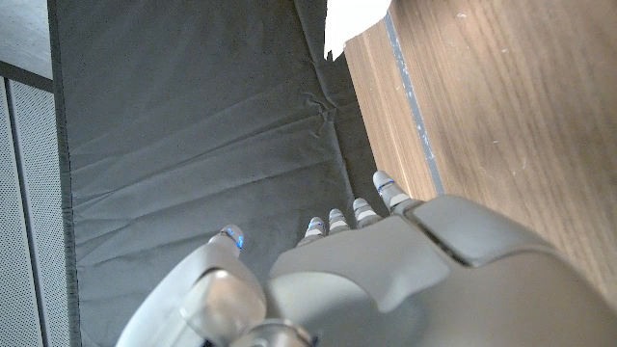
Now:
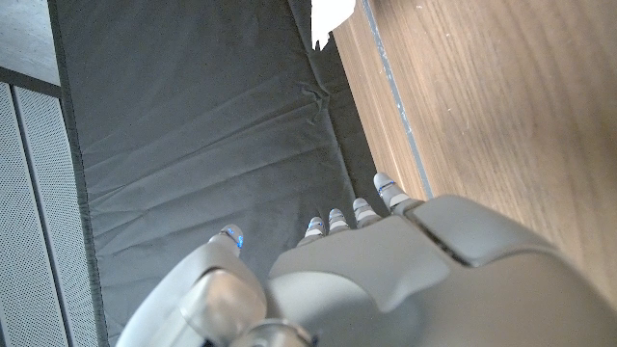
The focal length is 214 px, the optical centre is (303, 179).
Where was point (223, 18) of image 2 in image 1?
[227, 22]
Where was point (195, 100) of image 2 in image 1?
[193, 105]
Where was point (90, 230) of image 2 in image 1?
[72, 238]
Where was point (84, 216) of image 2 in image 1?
[67, 222]
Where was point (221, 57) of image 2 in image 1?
[223, 61]
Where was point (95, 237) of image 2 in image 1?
[77, 245]
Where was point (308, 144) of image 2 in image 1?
[312, 157]
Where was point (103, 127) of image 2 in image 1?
[94, 128]
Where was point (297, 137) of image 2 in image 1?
[300, 150]
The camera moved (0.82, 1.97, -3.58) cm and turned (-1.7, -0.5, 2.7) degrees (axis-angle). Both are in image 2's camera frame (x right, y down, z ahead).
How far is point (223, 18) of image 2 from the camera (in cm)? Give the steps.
In image 1: (227, 22)
Lens distortion: small, but non-square pixels can throw off triangulation
Estimated depth ≈ 61.2 cm
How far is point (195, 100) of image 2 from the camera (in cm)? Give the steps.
In image 1: (193, 105)
Lens distortion: small, but non-square pixels can throw off triangulation
Estimated depth ≈ 60.6 cm
